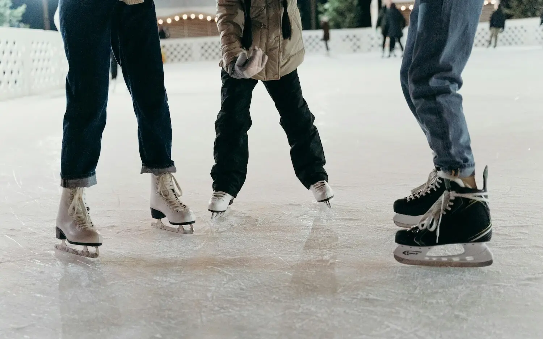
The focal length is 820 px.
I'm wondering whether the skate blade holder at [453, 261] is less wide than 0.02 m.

No

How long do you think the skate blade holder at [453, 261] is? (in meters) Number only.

0.29

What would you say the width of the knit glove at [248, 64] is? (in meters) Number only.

0.09

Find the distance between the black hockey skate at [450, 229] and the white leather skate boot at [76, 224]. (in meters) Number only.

1.19

